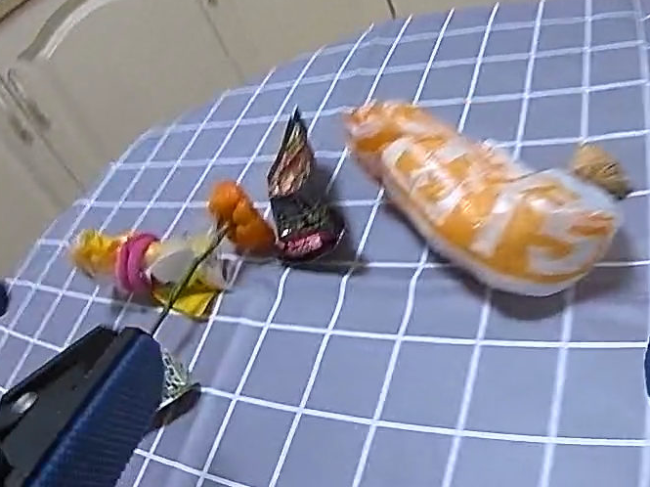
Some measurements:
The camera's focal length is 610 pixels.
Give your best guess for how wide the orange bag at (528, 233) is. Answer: 5.0 cm
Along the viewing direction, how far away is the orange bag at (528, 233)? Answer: 21.3 cm
